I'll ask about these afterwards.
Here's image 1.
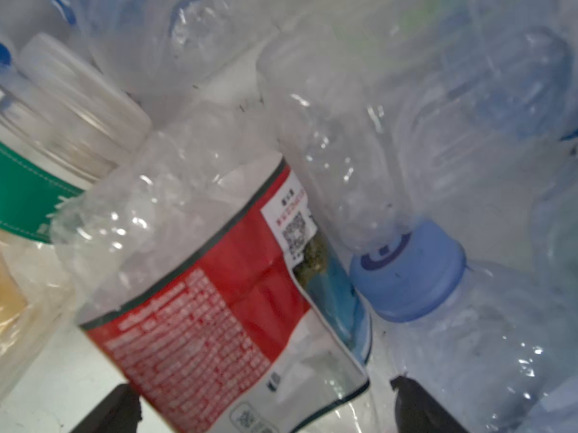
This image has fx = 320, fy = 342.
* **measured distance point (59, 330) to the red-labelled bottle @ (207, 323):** 9 cm
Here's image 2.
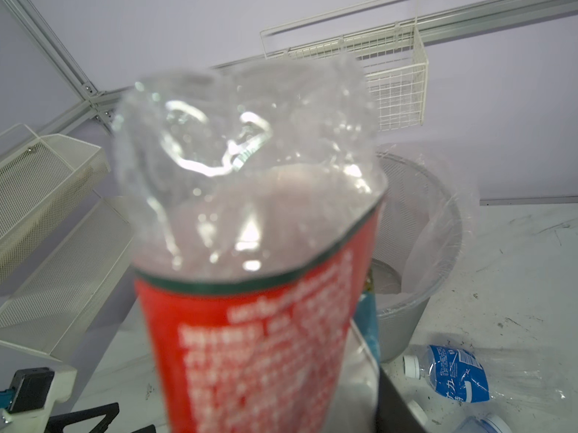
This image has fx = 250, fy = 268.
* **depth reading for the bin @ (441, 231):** 29 cm
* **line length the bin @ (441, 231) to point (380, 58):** 33 cm
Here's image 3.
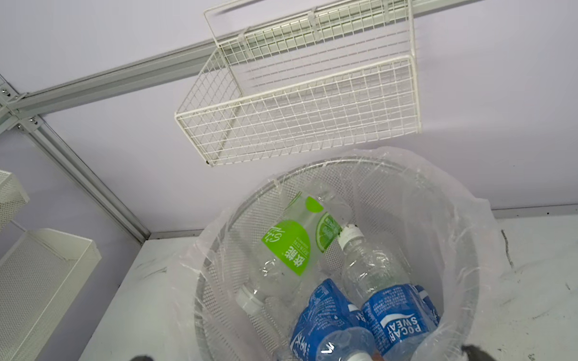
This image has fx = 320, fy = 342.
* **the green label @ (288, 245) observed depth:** 35 cm
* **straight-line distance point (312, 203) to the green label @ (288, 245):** 5 cm
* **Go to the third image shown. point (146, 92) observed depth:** 59 cm
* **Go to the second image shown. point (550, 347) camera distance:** 40 cm
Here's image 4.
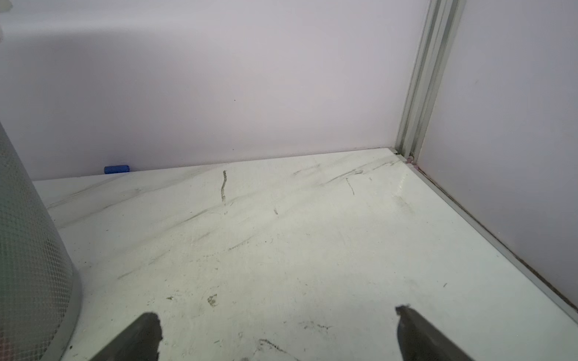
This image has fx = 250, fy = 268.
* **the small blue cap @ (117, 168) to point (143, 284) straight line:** 25 cm
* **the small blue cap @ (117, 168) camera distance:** 39 cm
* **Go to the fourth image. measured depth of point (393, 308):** 21 cm
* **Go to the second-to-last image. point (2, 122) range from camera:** 64 cm
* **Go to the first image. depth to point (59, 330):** 13 cm
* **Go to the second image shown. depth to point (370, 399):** 7 cm
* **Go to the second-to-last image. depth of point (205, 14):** 46 cm
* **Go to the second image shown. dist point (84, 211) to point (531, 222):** 104 cm
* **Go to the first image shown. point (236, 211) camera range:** 8 cm
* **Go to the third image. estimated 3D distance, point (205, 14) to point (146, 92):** 20 cm
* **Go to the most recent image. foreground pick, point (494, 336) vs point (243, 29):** Point (494, 336)
